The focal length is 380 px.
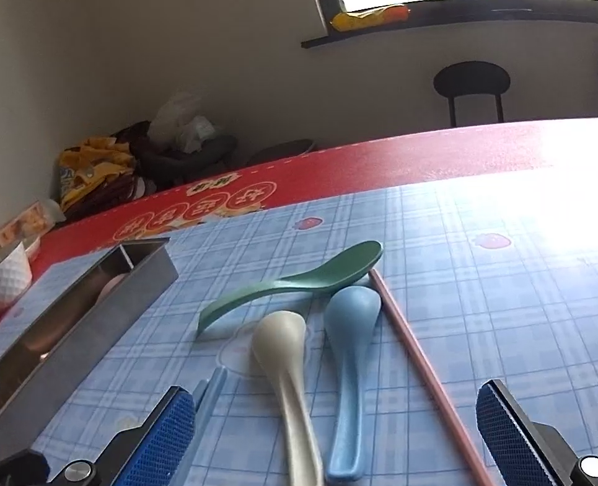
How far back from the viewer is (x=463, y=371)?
0.580ft

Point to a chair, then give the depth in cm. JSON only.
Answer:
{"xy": [472, 90], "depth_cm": 104.0}

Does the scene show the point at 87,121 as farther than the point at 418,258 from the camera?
Yes

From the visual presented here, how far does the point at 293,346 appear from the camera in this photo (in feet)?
0.698

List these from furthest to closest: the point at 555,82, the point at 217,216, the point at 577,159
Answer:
the point at 555,82, the point at 217,216, the point at 577,159

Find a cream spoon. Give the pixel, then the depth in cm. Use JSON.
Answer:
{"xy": [289, 381], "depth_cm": 19.6}

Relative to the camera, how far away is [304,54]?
3.864 feet

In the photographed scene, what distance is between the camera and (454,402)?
162 millimetres

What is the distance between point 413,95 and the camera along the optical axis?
116.8 cm

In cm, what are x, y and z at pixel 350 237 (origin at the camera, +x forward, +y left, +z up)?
(33.3, -4.5, 0.5)

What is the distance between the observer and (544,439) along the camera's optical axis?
0.067 metres

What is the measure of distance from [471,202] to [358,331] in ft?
0.637

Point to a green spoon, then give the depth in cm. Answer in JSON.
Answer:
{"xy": [295, 282], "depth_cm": 27.3}

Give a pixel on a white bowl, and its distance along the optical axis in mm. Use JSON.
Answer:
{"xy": [1, 276], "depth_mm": 472}

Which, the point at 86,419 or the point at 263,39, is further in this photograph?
the point at 263,39

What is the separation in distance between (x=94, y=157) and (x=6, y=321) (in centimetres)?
73.5

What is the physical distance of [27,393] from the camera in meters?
0.219

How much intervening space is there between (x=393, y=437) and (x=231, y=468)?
0.274ft

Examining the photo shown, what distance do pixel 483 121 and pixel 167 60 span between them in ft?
3.708

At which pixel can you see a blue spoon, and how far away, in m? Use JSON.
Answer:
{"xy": [348, 369], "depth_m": 0.193}

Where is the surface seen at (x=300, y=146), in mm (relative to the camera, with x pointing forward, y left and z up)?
(1228, -3, 315)

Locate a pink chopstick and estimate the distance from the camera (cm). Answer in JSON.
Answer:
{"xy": [450, 424], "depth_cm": 15.0}

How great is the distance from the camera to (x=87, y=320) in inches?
10.81
